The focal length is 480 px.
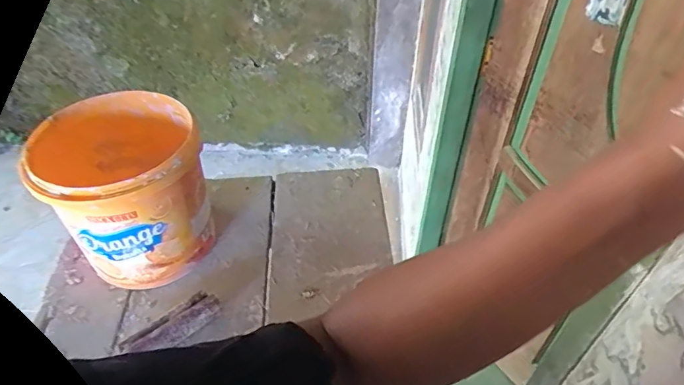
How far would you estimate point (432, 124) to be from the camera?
136.9 cm

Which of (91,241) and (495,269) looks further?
(91,241)

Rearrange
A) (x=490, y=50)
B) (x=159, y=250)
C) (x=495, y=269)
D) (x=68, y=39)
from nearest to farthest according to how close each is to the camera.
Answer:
(x=495, y=269), (x=159, y=250), (x=490, y=50), (x=68, y=39)

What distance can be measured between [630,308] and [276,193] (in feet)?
1.363

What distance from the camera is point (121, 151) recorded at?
0.547m

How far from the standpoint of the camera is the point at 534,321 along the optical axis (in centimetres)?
25.8

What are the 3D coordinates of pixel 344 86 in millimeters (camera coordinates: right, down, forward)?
(10, -454, 2046)

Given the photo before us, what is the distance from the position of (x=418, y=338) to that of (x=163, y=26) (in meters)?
1.814

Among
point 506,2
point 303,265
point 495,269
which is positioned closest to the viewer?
point 495,269

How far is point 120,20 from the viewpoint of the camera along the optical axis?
1702 mm

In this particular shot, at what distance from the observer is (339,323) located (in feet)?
1.034

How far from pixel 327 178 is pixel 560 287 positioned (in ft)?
1.393

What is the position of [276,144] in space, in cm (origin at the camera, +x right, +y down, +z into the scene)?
(-30.7, -22.6, 222.8)

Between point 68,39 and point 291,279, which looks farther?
point 68,39

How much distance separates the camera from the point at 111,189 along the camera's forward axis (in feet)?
1.363

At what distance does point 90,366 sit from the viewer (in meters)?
0.259

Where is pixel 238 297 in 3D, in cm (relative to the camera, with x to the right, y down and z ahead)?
(-11.1, 11.3, 51.2)

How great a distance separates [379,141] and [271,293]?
5.453 ft

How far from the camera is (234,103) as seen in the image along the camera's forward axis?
2.022 metres

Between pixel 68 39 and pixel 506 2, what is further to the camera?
pixel 68 39

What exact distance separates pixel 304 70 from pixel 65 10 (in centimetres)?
87.9

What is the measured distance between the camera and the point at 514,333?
26.6 centimetres

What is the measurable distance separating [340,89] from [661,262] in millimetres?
1798
